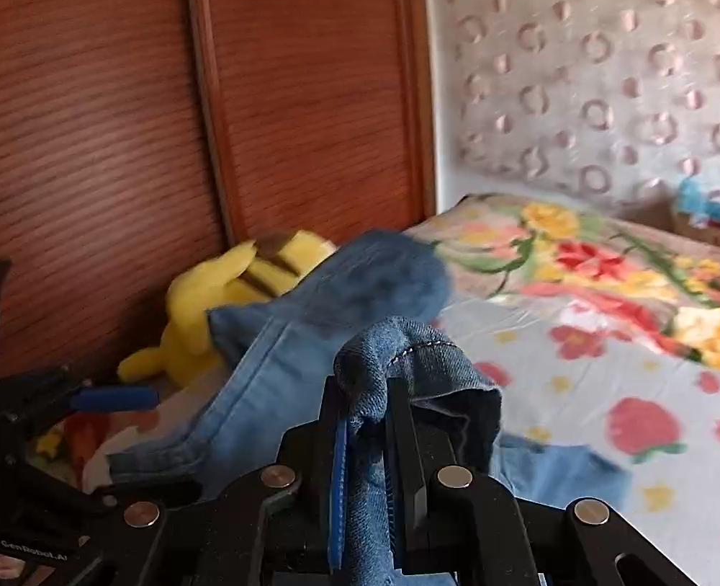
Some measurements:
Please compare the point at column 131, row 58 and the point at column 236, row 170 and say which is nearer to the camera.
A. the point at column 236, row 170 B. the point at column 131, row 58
B
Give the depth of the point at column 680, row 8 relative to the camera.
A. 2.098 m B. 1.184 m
B
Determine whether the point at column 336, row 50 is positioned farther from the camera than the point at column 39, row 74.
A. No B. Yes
B
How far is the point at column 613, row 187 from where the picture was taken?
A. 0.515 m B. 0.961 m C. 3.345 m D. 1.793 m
D
